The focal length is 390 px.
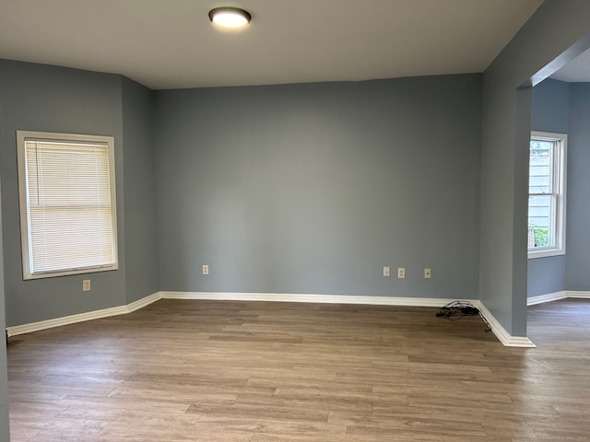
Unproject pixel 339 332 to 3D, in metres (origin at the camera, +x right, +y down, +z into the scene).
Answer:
(0.42, 1.05, 3.69)

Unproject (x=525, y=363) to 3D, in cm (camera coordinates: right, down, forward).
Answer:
(175, 108, 299)

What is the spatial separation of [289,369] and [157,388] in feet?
3.03

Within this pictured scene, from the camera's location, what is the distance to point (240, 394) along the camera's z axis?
2.56m

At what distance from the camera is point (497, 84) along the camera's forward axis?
3.73 m

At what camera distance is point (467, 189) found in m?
4.41

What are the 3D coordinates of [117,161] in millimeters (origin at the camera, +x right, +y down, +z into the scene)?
(-1924, -645, 4281)

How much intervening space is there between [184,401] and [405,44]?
3.30 meters

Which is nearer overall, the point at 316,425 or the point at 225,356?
the point at 316,425

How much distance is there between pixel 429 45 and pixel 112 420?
12.2 ft

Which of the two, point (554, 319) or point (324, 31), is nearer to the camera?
point (324, 31)

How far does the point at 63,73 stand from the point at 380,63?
126 inches

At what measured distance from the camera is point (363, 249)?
183 inches

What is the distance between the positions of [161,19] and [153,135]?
2153 millimetres

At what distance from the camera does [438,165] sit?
14.6 feet

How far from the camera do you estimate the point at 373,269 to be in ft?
15.2

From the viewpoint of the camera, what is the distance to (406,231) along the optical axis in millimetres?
4551

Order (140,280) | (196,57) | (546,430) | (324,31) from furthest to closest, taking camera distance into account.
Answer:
1. (140,280)
2. (196,57)
3. (324,31)
4. (546,430)

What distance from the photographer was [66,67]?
13.1 ft

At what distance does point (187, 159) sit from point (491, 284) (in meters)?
3.69

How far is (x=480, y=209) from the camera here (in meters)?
4.35

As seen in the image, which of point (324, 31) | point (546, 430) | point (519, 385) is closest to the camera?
point (546, 430)

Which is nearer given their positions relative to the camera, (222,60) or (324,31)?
(324,31)
